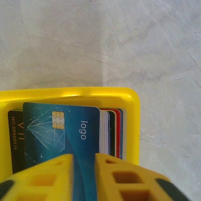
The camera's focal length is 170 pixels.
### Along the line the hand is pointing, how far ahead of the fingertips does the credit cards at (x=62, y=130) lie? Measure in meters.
0.010 meters

